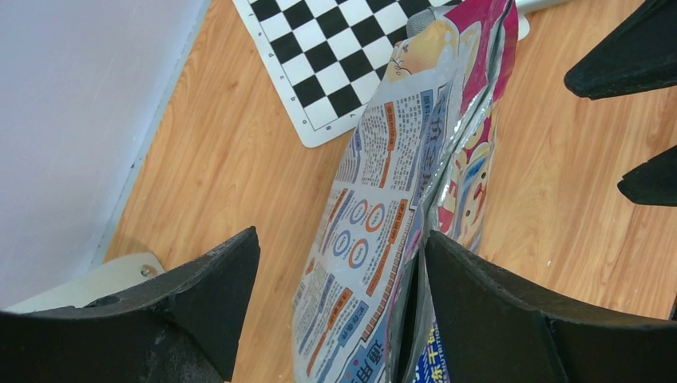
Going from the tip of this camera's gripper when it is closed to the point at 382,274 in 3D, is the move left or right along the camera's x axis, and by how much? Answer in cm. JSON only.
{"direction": "right", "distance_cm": 2.6}

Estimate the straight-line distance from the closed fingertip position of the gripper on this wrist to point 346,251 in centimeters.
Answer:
13.7

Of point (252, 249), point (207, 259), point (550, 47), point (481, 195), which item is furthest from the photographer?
point (550, 47)

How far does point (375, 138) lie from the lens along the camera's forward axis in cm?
30.4

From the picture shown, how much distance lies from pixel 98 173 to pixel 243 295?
46.4cm

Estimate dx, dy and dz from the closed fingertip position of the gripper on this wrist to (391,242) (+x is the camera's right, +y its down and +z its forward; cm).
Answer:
(3.3, 1.4, 8.3)

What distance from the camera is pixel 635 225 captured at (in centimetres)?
40.6

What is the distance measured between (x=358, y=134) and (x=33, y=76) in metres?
0.346

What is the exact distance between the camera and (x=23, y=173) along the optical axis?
38.2 centimetres

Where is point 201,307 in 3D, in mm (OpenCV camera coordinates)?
(-37, 29, 89)

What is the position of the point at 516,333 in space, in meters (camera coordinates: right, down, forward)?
(0.036, 0.029, 0.072)

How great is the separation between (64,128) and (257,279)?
0.970 ft

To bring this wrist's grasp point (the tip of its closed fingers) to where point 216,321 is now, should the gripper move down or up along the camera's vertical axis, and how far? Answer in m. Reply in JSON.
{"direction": "down", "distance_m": 0.019}

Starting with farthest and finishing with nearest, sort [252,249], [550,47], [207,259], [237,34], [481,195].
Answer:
[237,34] > [550,47] > [481,195] > [252,249] > [207,259]

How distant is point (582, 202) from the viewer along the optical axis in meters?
0.417

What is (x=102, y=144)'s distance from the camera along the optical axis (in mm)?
461

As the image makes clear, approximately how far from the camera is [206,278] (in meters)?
0.092

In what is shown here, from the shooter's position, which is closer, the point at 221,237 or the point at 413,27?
the point at 413,27

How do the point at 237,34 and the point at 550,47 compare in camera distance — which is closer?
the point at 550,47

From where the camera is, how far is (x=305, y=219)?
46.4 cm

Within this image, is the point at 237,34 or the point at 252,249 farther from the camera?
the point at 237,34

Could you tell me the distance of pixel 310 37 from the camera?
0.488 metres

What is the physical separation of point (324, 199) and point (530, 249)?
0.265m

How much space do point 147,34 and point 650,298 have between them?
708mm

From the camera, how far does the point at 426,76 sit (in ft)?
0.753

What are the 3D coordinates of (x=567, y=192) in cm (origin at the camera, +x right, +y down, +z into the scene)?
(27.3, -0.3, 42.1)

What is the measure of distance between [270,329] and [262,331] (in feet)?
0.038
